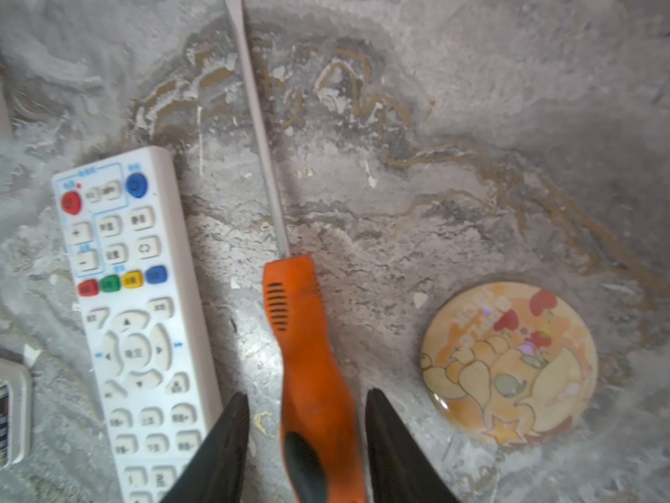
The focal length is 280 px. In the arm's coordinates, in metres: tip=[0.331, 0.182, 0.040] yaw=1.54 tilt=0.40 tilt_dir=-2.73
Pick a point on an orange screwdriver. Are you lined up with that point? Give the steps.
Orange screwdriver: pixel (295, 313)
Spot straight below the gripper: (302, 407)
Error right in the image ≈ -0.003 m
Error up in the image ≈ 0.029 m
Image right, in the arm's axes = (cos(yaw), sin(yaw)) = (cos(1.54), sin(1.54)) = (0.031, 1.000)
Image up, in the arm's axes = (-sin(yaw), cos(yaw)) = (-1.000, 0.031)
Move = error right × image right + error up × image up = -0.003 × (0.031, 1.000) + 0.029 × (-1.000, 0.031) = (-0.029, -0.002) m
Target = tip + move = (0.331, 0.182) + (-0.029, -0.002) = (0.302, 0.180) m
Length of the move = √((-0.029)² + (-0.002)²) = 0.029 m
Lined up (within 0.02 m)? 0.029 ≥ 0.02, so no
